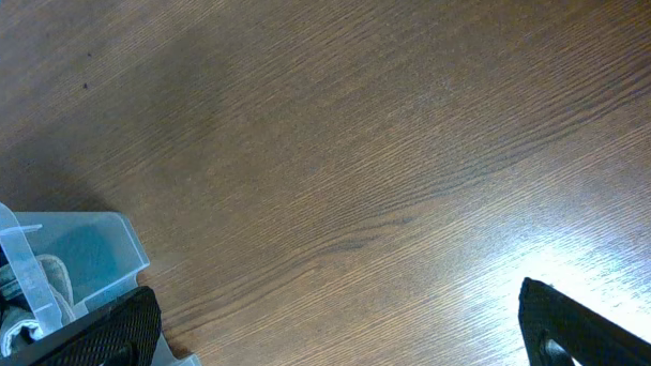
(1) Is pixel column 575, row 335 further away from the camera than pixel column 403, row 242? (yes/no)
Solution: no
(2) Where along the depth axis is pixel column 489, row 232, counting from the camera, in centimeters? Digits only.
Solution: 32.0
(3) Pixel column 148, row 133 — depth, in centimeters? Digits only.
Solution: 35.7
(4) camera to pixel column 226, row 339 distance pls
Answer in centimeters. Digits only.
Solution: 35.2
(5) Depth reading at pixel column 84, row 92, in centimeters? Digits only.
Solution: 36.4
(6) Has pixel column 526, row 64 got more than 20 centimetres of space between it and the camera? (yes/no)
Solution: yes
